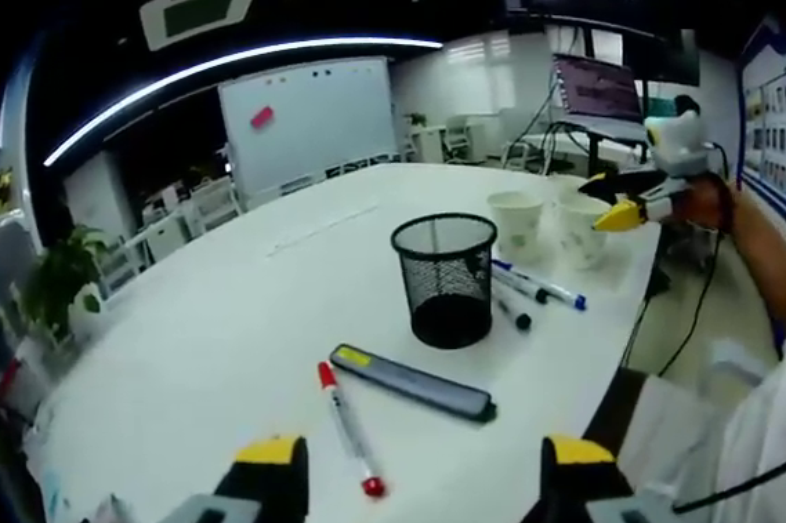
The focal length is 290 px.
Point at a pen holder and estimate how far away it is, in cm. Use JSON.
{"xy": [457, 302], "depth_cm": 23.3}
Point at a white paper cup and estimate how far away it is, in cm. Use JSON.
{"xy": [583, 243], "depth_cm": 31.1}
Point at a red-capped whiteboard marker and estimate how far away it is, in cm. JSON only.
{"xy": [375, 487], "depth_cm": 15.5}
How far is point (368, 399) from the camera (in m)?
0.23
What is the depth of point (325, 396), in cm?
22.3
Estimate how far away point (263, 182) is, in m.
1.12
